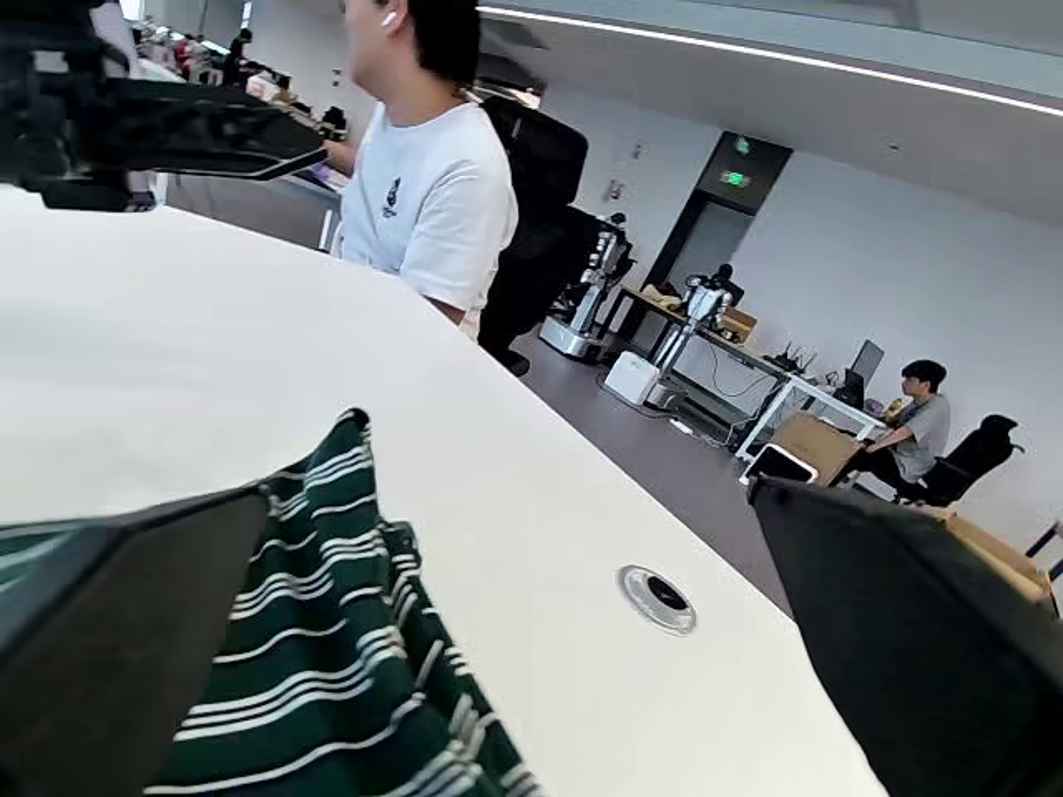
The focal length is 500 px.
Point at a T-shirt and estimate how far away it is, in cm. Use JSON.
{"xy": [429, 200], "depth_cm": 93.1}
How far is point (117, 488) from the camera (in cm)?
23.2
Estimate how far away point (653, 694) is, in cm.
27.4
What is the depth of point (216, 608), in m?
0.075
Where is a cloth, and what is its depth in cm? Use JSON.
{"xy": [344, 693], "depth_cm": 18.5}
